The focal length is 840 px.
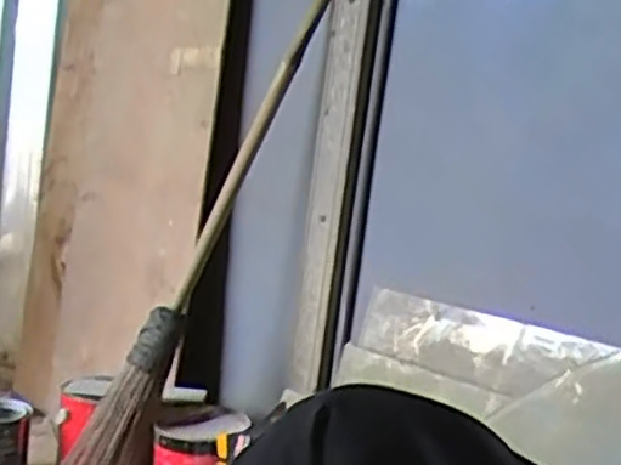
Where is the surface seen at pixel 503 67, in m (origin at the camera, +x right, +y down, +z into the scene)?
(0.265, -0.226, 1.163)

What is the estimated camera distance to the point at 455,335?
3.947 feet

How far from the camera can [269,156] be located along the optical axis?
1.360 m

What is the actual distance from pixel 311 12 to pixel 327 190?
1.027 ft

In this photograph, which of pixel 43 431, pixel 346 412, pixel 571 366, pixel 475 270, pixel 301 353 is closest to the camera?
pixel 346 412

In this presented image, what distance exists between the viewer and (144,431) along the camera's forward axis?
4.209 feet

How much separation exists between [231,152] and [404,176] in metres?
0.299

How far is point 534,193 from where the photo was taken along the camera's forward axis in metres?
1.173

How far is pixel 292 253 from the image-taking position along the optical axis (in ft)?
4.684

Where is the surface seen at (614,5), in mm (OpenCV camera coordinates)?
(394, -295, 1107)

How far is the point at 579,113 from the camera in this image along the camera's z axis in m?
1.133

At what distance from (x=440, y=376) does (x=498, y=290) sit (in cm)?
14.7

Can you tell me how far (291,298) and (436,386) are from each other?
1.194 ft

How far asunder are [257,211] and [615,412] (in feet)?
2.045

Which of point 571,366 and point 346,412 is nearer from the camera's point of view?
point 346,412

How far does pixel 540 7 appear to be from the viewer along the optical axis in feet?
3.718

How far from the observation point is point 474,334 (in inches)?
46.72

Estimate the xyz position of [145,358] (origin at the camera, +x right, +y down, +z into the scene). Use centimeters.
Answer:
(-25.3, 19.4, 128.2)

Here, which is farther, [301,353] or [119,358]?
[119,358]

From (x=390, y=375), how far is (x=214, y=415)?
0.339m

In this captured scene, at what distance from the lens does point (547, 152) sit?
1158mm

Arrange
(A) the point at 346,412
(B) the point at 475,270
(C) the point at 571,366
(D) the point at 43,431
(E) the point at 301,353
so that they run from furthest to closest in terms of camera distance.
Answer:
(D) the point at 43,431
(E) the point at 301,353
(B) the point at 475,270
(C) the point at 571,366
(A) the point at 346,412

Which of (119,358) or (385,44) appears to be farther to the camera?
(119,358)
